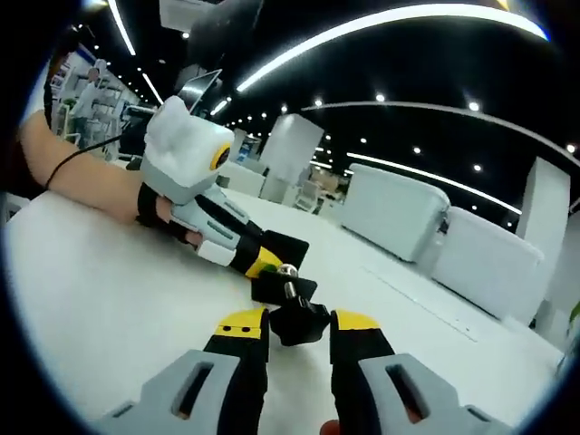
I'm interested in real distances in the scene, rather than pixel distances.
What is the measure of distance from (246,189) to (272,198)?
1813 millimetres

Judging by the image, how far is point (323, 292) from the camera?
218 mm

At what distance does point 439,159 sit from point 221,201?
15.996ft

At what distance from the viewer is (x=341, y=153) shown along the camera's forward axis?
5056 mm

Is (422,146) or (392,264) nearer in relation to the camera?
(392,264)

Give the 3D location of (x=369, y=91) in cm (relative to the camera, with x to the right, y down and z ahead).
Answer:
(123.6, -225.8, 273.9)

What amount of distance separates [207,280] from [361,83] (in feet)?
11.885

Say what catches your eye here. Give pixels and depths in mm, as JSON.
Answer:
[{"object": "black knob", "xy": [299, 323], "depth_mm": 98}]

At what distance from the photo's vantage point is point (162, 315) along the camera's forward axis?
3.56 inches

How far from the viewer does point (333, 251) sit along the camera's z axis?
0.403 meters

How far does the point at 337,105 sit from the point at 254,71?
6.302 ft

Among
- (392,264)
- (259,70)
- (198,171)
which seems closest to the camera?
(198,171)

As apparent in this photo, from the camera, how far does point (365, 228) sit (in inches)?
28.30

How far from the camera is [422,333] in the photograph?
0.573 ft

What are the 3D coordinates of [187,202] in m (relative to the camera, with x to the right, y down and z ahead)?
(-0.095, -0.013, 0.141)

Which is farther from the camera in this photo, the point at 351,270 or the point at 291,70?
the point at 291,70

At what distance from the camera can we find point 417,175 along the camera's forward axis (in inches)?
161.21

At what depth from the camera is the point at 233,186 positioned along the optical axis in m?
1.940
